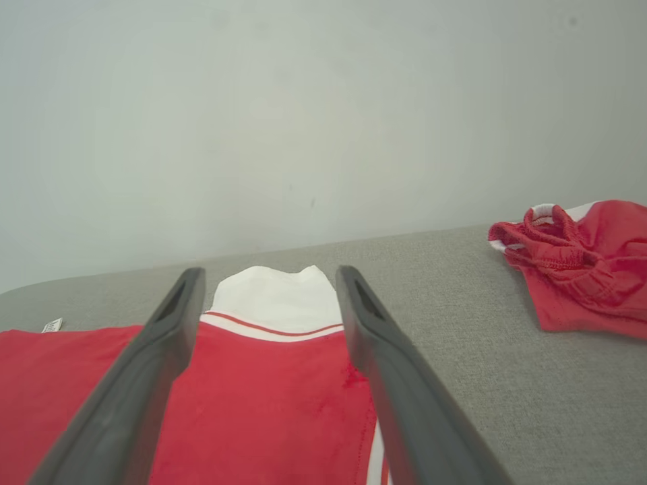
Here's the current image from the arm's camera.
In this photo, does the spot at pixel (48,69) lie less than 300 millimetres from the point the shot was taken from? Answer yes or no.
no
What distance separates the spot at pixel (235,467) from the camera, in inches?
About 6.8 inches.
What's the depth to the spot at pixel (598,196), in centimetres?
I'd say 49.1 centimetres.
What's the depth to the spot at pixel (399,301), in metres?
It's roughly 0.279 metres from the lens.
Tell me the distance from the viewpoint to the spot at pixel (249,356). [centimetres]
That's 23.4 centimetres.
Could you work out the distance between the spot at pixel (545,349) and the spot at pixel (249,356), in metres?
0.197 metres
